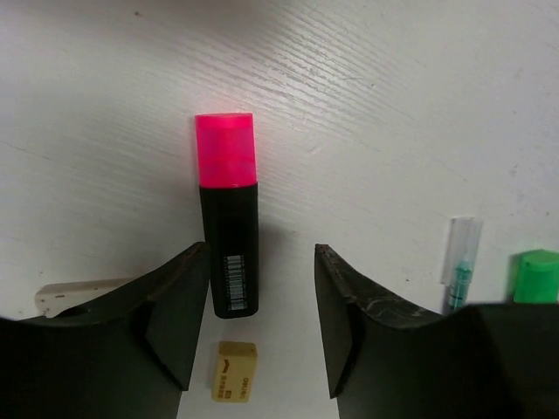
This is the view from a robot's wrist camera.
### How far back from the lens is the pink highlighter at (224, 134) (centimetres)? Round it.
It's 15 cm away.

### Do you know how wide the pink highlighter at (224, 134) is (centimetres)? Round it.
I'd put it at 3 cm.

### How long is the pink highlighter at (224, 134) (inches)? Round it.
It measures roughly 4 in.

